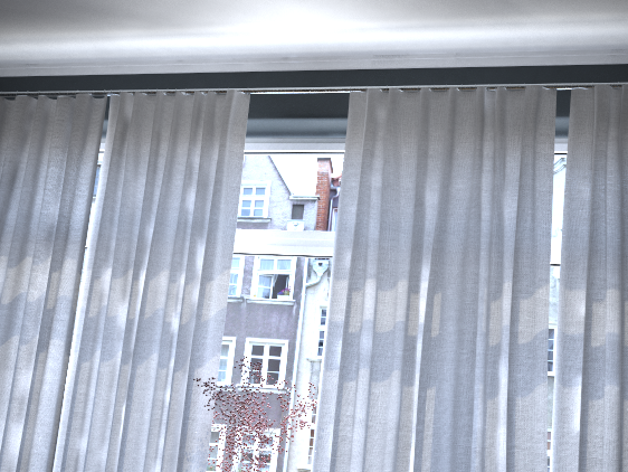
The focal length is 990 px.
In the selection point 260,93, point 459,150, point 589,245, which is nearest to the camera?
point 589,245

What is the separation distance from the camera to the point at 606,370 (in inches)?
140

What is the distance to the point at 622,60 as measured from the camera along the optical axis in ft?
13.0

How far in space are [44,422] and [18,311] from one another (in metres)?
0.51

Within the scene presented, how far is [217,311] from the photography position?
4.04 m

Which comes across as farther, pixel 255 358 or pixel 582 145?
pixel 255 358

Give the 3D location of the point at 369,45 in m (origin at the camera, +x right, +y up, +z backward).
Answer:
(0.23, 0.81, -4.19)

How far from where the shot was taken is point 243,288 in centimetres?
446

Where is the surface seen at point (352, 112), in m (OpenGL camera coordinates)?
(0.16, 0.51, -4.08)

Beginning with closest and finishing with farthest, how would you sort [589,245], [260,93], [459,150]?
[589,245] < [459,150] < [260,93]

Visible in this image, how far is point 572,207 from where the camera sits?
147 inches

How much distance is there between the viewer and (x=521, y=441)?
352 cm

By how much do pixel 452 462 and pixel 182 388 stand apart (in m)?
1.11

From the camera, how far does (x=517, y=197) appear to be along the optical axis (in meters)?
3.77

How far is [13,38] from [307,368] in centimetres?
200

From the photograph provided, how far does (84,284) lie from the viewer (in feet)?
13.9

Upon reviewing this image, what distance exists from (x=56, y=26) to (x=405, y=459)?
93.1 inches

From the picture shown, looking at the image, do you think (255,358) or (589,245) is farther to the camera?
(255,358)

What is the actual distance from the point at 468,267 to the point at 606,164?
644 mm

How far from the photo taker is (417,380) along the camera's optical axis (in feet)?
12.3

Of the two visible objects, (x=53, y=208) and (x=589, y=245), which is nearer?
(x=589, y=245)

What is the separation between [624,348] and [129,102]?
2.33 metres

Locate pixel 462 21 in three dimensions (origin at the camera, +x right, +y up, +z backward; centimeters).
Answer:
(58, 84, -388)
